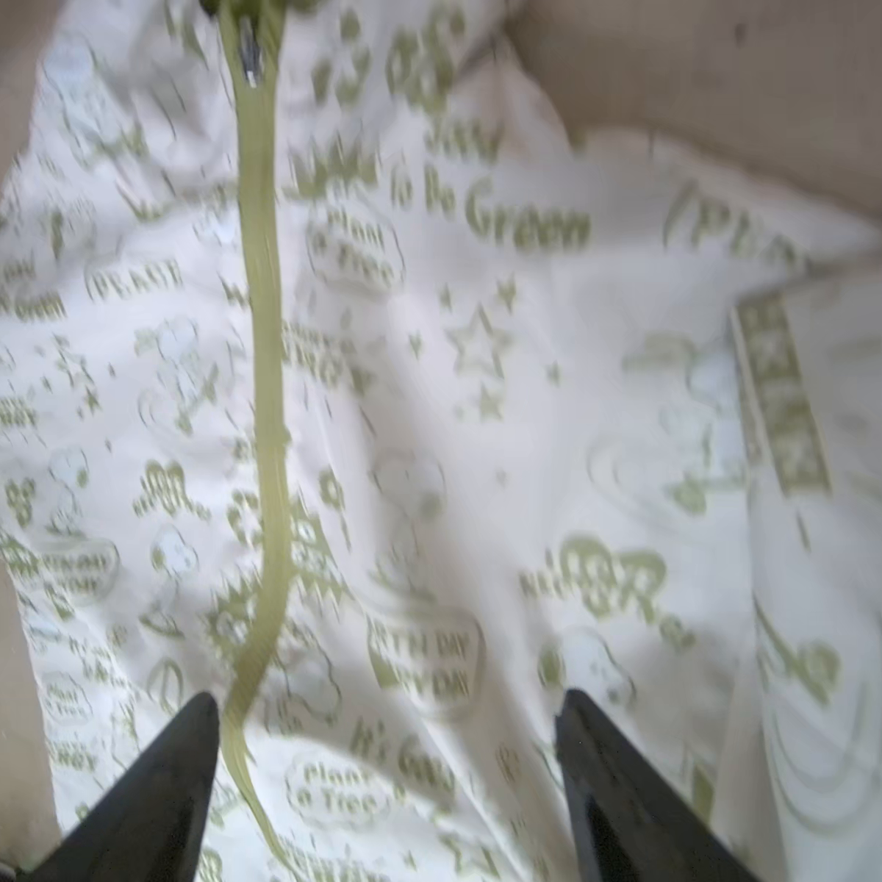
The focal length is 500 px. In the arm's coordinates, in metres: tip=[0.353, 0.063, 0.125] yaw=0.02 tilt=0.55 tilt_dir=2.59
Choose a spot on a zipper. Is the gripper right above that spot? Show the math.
Zipper: pixel (251, 31)
Going straight down, the gripper lands at: (518, 533)
Error right in the image ≈ -0.105 m
Error up in the image ≈ 0.177 m
Image right, in the arm's axes = (cos(yaw), sin(yaw)) = (cos(0.02), sin(0.02)) = (1.000, 0.020)
Image up, in the arm's axes = (-sin(yaw), cos(yaw)) = (-0.020, 1.000)
Move = error right · image right + error up · image up = -0.105 · (1.000, 0.020) + 0.177 · (-0.020, 1.000) = (-0.109, 0.175) m
New position = tip + move = (0.353, 0.063) + (-0.109, 0.175) = (0.244, 0.238) m
Distance to move = √((-0.109)² + 0.175²) = 0.206 m
Lined up (within 0.02 m)? 0.206 ≥ 0.02, so no
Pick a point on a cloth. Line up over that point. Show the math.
Cloth: pixel (306, 378)
Going straight down, the gripper lands at: (518, 533)
Error right in the image ≈ -0.096 m
Error up in the image ≈ 0.053 m
Image right, in the arm's axes = (cos(yaw), sin(yaw)) = (cos(0.02), sin(0.02)) = (1.000, 0.020)
Image up, in the arm's axes = (-sin(yaw), cos(yaw)) = (-0.020, 1.000)
Move = error right · image right + error up · image up = -0.096 · (1.000, 0.020) + 0.053 · (-0.020, 1.000) = (-0.097, 0.051) m
New position = tip + move = (0.353, 0.063) + (-0.097, 0.051) = (0.256, 0.114) m
Distance to move = √((-0.097)² + 0.051²) = 0.110 m
Lined up already (within 0.02 m)? 0.110 ≥ 0.02, so no
